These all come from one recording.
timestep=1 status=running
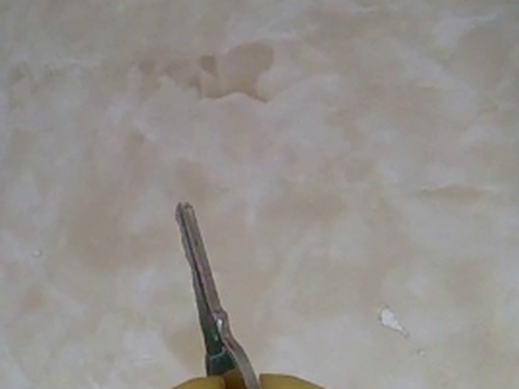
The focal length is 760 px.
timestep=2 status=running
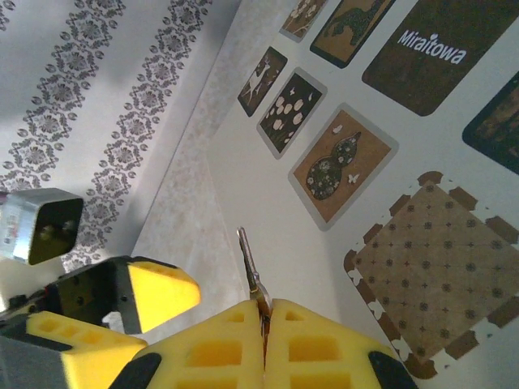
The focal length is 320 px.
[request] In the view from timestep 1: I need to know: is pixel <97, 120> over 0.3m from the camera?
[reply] yep
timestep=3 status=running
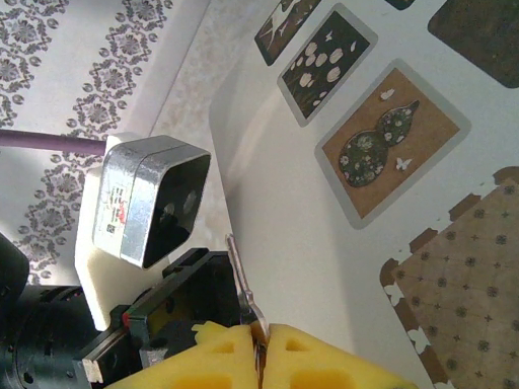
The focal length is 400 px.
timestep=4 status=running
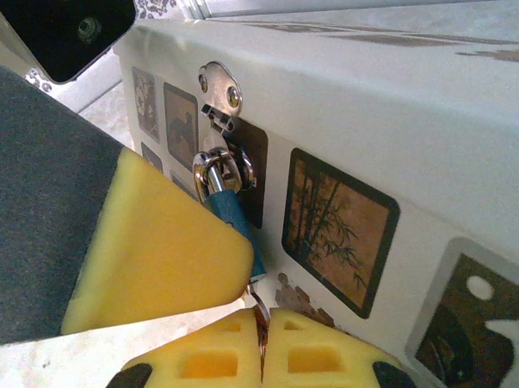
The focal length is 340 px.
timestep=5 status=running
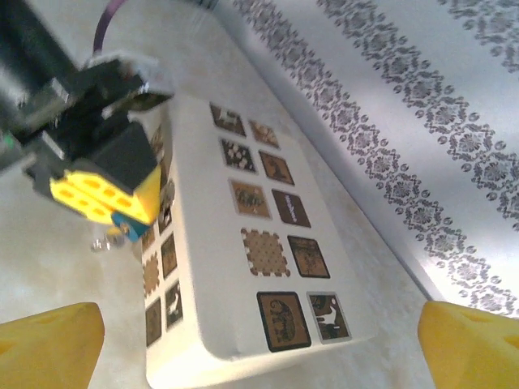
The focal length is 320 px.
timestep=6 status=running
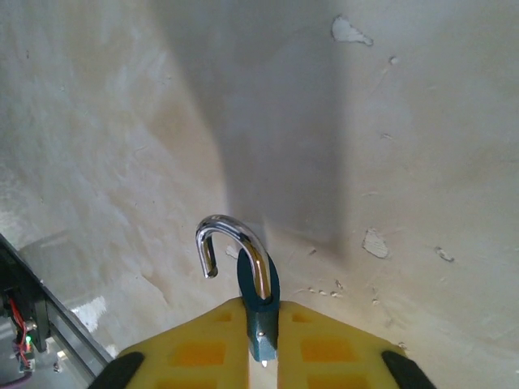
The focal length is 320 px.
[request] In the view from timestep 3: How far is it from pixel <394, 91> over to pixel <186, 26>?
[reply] approx. 0.621m
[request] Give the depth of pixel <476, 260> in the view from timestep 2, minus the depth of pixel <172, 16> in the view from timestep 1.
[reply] -0.290m
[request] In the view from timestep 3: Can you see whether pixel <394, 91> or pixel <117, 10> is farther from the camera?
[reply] pixel <117, 10>
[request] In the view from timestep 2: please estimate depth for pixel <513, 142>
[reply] approx. 0.070m
